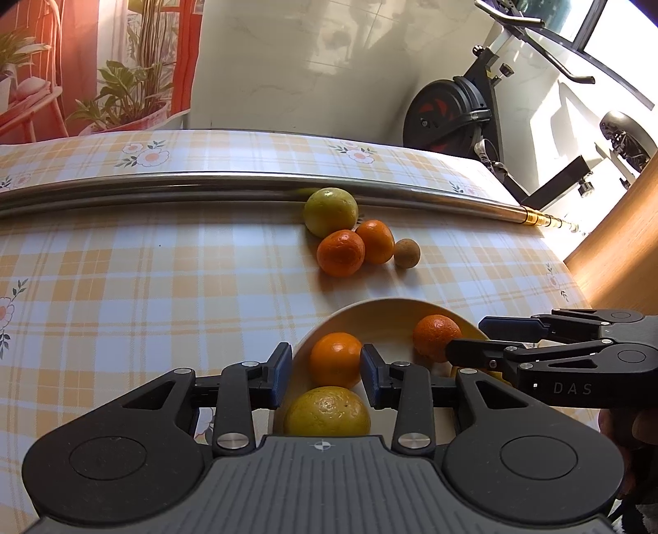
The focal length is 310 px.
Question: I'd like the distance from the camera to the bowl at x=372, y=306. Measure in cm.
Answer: 20.9 cm

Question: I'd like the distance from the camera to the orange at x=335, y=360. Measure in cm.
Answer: 16.9 cm

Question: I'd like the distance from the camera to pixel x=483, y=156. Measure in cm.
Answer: 71.3 cm

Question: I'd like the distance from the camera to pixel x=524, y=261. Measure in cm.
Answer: 35.3 cm

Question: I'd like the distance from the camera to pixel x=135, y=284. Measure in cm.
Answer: 19.4 cm

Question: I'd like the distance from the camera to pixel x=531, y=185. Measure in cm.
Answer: 98.0 cm

